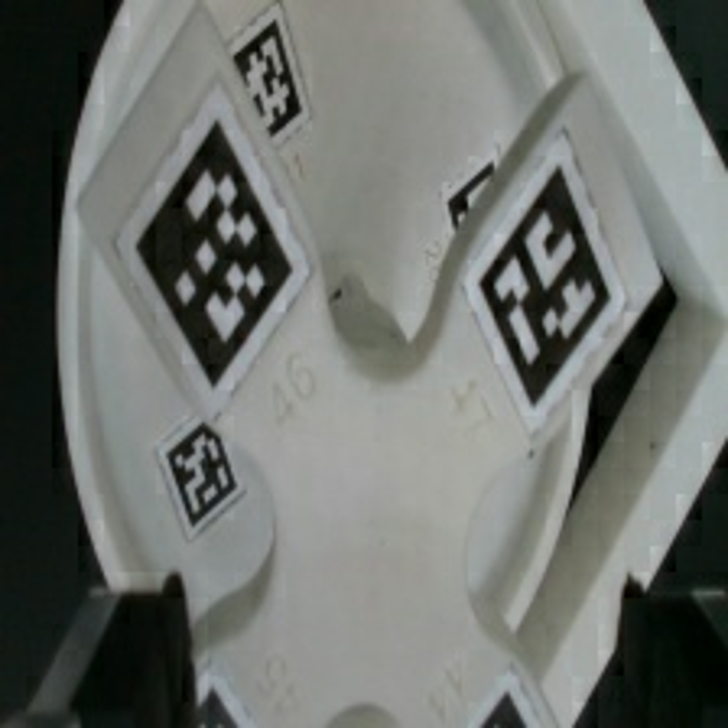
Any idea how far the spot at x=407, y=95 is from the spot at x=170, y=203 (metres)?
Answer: 0.126
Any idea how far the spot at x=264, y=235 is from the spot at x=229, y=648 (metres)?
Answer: 0.044
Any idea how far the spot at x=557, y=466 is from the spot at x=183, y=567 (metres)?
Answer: 0.158
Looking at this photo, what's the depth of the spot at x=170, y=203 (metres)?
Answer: 0.087
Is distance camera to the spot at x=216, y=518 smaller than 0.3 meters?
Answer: Yes.
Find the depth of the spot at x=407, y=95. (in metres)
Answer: 0.195
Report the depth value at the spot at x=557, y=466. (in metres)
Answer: 0.220
